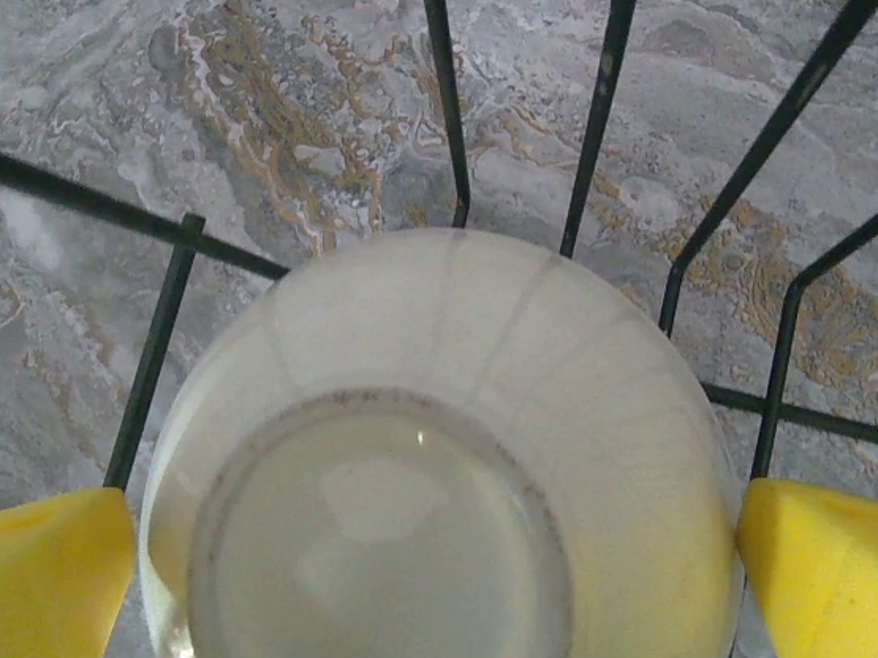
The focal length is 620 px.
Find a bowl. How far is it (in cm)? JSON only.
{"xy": [443, 453], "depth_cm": 7.4}
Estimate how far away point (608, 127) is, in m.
0.170
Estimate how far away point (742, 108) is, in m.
0.165
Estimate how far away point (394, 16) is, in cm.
18.4
